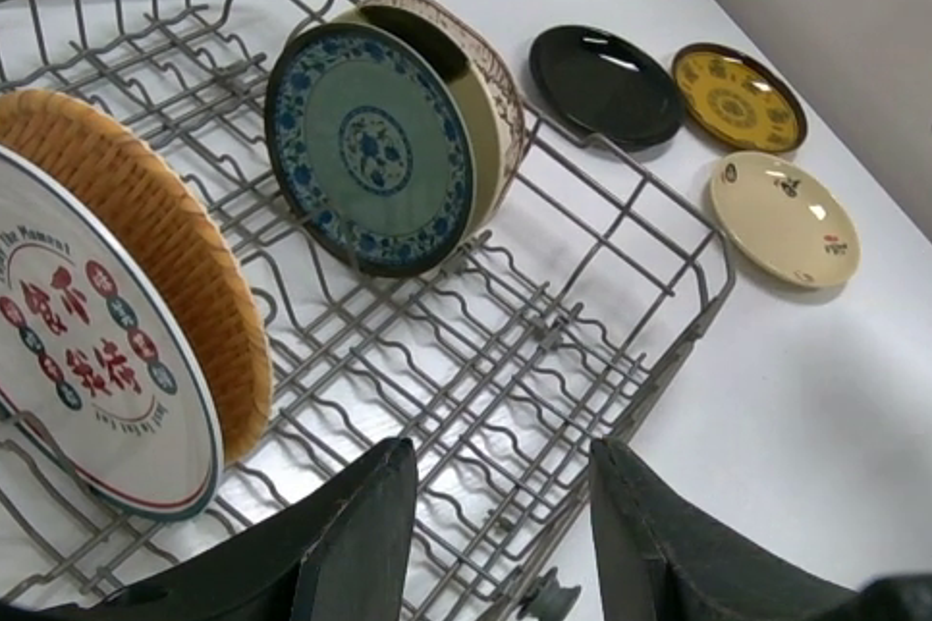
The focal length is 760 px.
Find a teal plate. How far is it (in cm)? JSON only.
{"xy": [365, 130], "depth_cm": 43.8}
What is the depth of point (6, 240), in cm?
29.6
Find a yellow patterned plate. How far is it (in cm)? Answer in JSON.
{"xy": [740, 101], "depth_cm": 74.6}
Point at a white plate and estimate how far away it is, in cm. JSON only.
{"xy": [53, 317], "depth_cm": 31.3}
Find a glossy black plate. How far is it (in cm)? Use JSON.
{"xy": [606, 87], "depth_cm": 66.9}
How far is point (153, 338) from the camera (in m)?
0.279
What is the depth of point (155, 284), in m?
0.282
